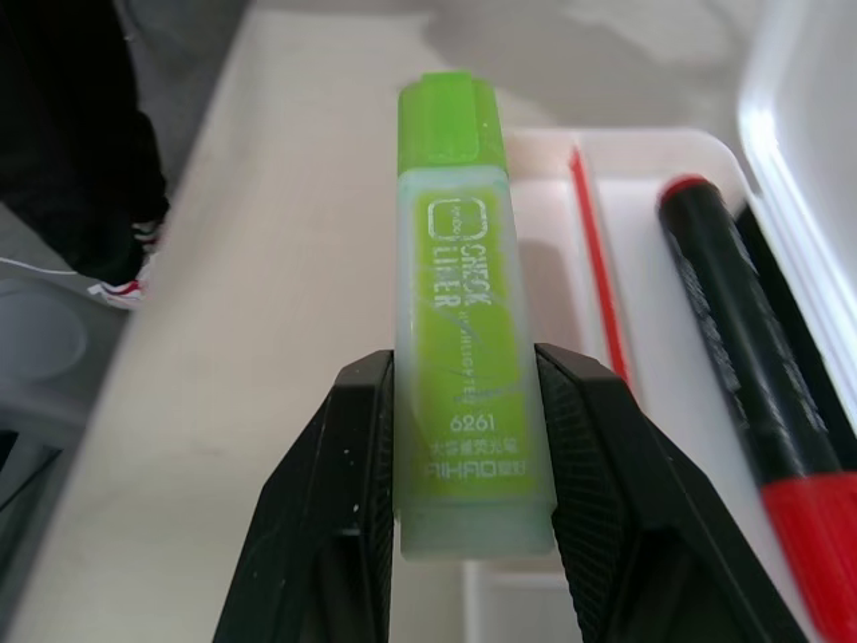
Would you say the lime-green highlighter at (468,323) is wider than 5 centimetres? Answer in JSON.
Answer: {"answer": false}
